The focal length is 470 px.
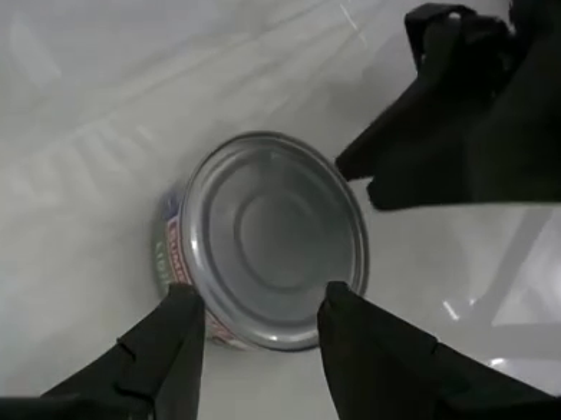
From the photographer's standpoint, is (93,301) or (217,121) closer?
(93,301)

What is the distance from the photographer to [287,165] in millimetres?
190

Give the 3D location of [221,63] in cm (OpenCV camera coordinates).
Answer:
(-3.2, -7.7, 24.7)

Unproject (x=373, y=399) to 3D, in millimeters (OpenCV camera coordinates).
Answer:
(15, 31, 78)

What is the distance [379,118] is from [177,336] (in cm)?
16.4

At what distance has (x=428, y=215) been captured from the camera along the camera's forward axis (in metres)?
0.32

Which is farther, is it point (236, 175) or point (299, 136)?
point (299, 136)

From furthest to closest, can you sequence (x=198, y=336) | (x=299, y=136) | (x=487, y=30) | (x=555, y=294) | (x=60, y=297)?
(x=555, y=294)
(x=299, y=136)
(x=487, y=30)
(x=60, y=297)
(x=198, y=336)

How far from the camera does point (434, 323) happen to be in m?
0.29

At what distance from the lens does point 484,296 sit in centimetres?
32.9

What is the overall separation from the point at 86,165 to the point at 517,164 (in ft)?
0.52

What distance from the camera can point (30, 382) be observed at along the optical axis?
0.491 feet

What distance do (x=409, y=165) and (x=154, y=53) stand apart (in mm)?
131

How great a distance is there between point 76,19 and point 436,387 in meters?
0.21

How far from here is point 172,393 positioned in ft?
0.21

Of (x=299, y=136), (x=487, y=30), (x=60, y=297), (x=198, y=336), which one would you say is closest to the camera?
(x=198, y=336)

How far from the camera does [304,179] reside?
193 mm

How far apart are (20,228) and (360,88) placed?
22.8cm

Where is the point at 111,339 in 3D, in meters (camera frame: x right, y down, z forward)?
(-0.065, 0.050, 0.171)

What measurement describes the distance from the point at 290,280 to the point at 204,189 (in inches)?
1.86

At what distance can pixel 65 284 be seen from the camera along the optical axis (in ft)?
0.55

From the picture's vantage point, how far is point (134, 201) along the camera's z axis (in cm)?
19.3

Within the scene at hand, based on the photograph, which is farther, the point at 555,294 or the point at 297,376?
the point at 555,294
